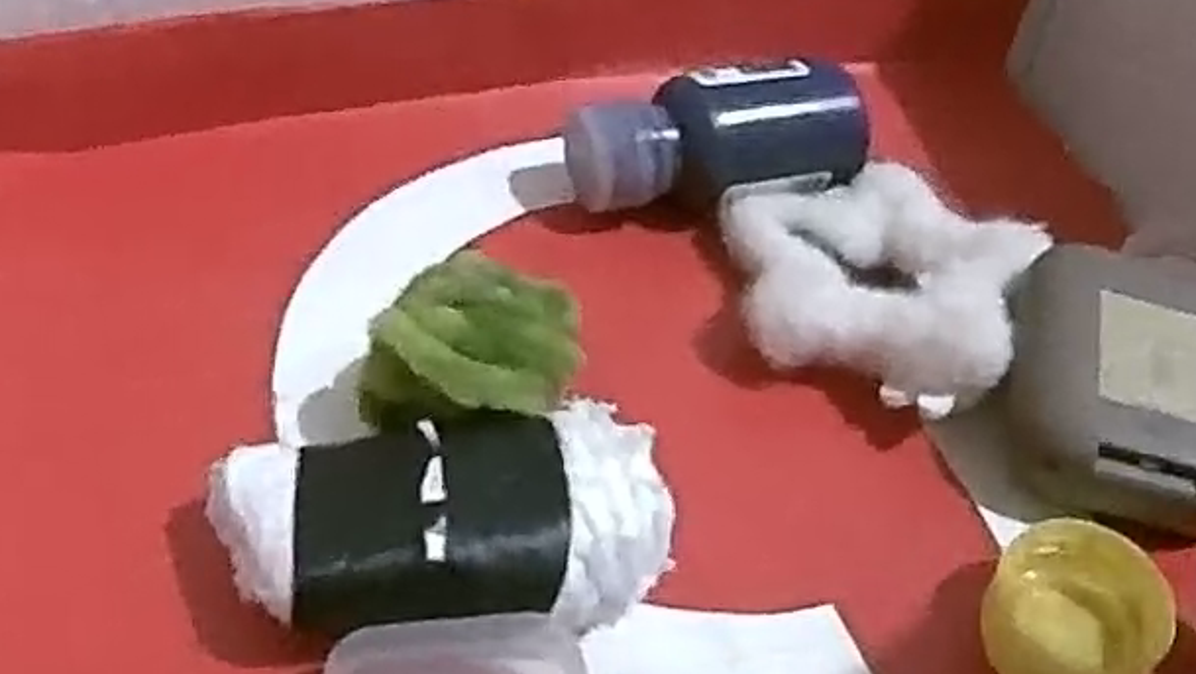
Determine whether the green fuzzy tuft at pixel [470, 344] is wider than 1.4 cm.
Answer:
Yes
